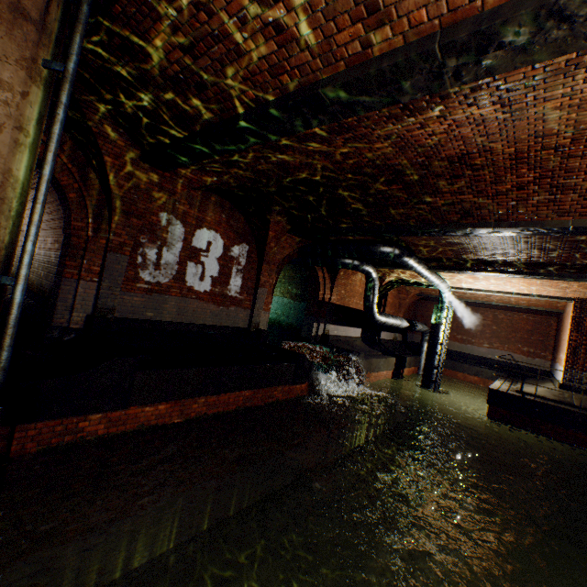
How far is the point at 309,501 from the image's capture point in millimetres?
10094

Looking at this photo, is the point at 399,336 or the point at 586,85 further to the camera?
the point at 399,336

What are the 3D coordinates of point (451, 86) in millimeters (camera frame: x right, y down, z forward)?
(1605, -2098, 2977)

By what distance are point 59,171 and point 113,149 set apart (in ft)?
4.43

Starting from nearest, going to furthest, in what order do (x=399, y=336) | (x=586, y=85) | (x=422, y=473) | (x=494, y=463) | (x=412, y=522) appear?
(x=586, y=85) → (x=412, y=522) → (x=494, y=463) → (x=422, y=473) → (x=399, y=336)

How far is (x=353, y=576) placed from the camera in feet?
26.6

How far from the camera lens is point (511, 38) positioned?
7.87ft

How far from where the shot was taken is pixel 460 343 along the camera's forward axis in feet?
78.1

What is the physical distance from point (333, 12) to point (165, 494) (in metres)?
8.70

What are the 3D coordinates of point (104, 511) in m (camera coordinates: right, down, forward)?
(-3.61, 4.15, 5.60)

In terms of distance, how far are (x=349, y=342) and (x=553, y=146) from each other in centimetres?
1317

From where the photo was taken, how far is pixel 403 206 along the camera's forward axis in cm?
698

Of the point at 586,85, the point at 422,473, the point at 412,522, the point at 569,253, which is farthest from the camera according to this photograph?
the point at 422,473

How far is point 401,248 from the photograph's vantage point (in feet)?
33.6

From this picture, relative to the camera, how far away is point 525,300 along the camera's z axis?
17062mm

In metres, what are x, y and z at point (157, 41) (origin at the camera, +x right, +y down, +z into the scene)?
(-1.68, -3.10, 3.61)

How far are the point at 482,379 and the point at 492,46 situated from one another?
23.1m

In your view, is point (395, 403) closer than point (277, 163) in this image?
No

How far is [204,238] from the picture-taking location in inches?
357

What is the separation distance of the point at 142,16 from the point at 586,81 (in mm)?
4833

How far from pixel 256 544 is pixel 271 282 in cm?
803

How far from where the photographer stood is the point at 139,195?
22.9ft

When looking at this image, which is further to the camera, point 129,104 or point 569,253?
point 569,253
